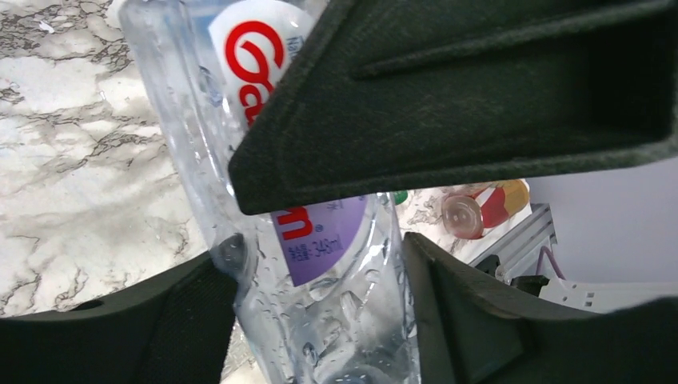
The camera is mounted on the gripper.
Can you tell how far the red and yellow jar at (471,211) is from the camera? 18.9 inches
